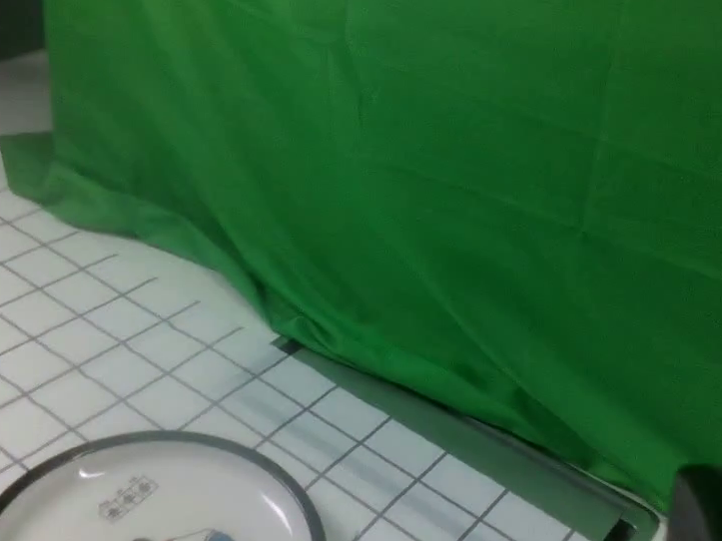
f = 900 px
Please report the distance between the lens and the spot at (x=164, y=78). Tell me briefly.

Looks like 28.7 inches.

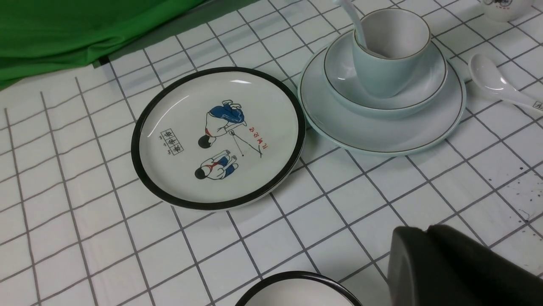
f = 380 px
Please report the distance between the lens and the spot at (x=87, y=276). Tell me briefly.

Looks like 14.3 inches.

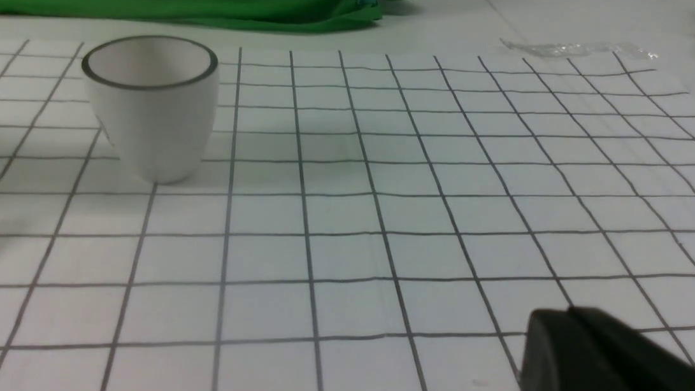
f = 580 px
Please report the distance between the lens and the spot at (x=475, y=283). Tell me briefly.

Looks like 12.8 inches.

